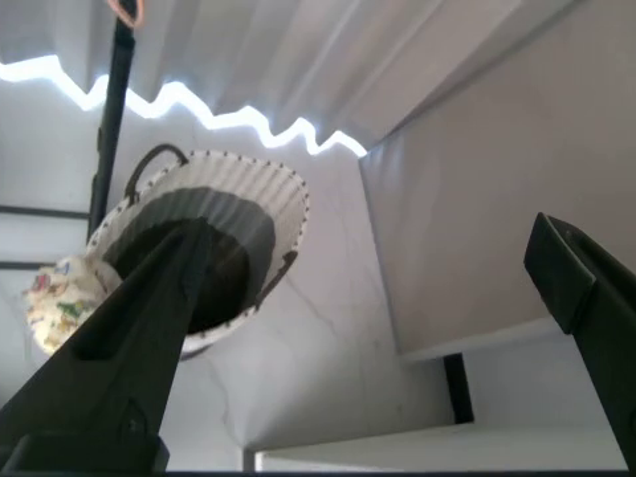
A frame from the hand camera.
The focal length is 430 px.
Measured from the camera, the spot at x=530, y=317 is 3.8 ft away.
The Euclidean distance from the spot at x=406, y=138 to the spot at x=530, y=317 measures 2.5 ft.
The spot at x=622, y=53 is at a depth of 3.3 ft.
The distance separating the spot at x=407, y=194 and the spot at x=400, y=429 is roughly 2.7 ft.
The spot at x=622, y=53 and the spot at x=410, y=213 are 2.5 ft apart.
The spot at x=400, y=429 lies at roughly 4.6 ft from the camera.
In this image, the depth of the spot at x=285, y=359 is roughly 4.2 ft.
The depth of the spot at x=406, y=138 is 5.1 ft.
